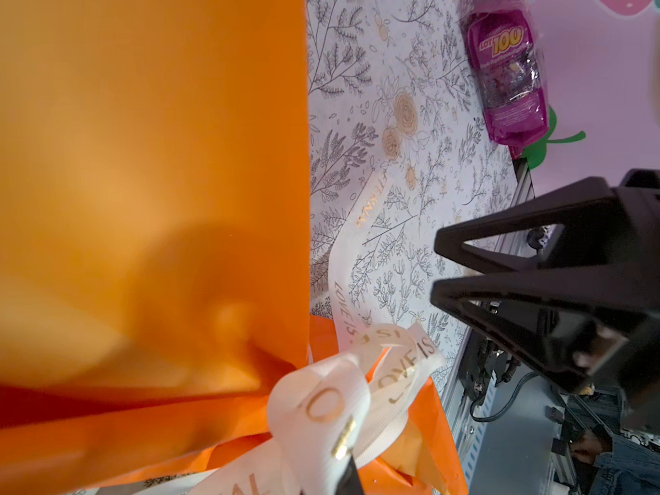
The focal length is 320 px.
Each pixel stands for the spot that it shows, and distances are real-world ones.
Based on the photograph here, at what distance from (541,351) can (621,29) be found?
49.5 centimetres

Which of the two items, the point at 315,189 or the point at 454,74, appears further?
the point at 454,74

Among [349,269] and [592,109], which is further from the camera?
[592,109]

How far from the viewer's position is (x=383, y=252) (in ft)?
0.924

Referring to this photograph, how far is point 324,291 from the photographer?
0.231 meters

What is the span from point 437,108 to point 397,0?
101 millimetres

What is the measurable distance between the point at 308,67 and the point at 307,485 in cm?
23.1

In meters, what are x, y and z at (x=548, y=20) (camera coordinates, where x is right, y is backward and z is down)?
(0.299, -0.462, -0.289)

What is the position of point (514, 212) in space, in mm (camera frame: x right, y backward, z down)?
(92, -162, -16)

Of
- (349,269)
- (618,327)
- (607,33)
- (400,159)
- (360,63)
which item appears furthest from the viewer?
(607,33)

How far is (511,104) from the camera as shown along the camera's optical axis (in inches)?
16.77

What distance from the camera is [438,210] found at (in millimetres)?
355

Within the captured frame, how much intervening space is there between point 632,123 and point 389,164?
44.0 cm

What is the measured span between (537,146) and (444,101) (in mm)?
298

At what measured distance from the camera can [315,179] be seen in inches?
9.03

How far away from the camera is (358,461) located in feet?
0.403

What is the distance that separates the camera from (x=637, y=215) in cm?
13.7

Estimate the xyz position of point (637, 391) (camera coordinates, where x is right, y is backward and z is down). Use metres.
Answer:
(0.126, -0.127, 0.055)

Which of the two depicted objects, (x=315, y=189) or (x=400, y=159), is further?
(x=400, y=159)

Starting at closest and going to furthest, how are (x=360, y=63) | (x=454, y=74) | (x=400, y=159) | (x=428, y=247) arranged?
(x=360, y=63) < (x=400, y=159) < (x=428, y=247) < (x=454, y=74)

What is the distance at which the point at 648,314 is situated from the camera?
107mm

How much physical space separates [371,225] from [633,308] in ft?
0.594

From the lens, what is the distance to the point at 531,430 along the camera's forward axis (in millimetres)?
566
